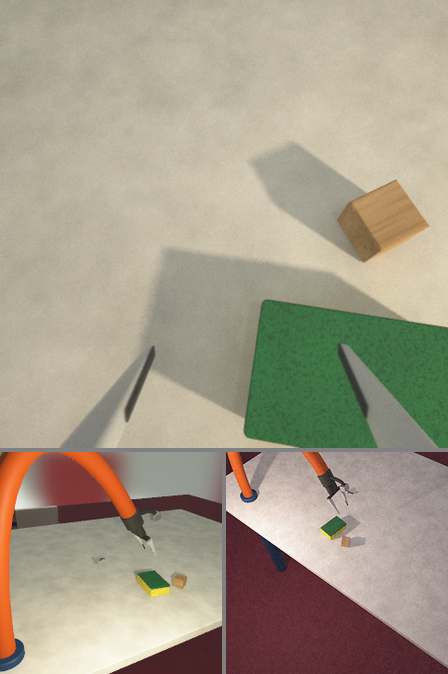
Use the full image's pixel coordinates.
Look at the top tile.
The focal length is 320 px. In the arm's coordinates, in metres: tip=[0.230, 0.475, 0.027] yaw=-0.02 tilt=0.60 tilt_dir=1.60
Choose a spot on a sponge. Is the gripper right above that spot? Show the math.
Sponge: pixel (318, 386)
Going straight down, the gripper lands at: (253, 342)
Gap right in the image ≈ 0.036 m
Gap up in the image ≈ -0.022 m
Image right, in the arm's axes = (cos(yaw), sin(yaw)) = (cos(-0.02), sin(-0.02)) = (1.000, -0.020)
Image up, in the arm's axes = (-sin(yaw), cos(yaw)) = (0.020, 1.000)
Move = gap right × image right + gap up × image up = 0.036 × (1.000, -0.020) + (-0.022) × (0.020, 1.000) = (0.036, -0.023) m
New position = tip + move = (0.230, 0.475) + (0.036, -0.023) = (0.266, 0.452) m
Length of the move = √(0.036² + (-0.023)²) = 0.043 m
Lined up (within 0.02 m)? 0.043 ≥ 0.02, so no
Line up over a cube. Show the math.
Cube: pixel (381, 221)
Going straight down, the gripper lands at: (253, 342)
Gap right in the image ≈ 0.084 m
Gap up in the image ≈ 0.072 m
Image right, in the arm's axes = (cos(yaw), sin(yaw)) = (cos(-0.02), sin(-0.02)) = (1.000, -0.020)
Image up, in the arm's axes = (-sin(yaw), cos(yaw)) = (0.020, 1.000)
Move = gap right × image right + gap up × image up = 0.084 × (1.000, -0.020) + 0.072 × (0.020, 1.000) = (0.085, 0.070) m
New position = tip + move = (0.230, 0.475) + (0.085, 0.070) = (0.315, 0.545) m
Length of the move = √(0.085² + 0.070²) = 0.110 m
Lined up before the move (within 0.02 m)? 0.110 ≥ 0.02, so no
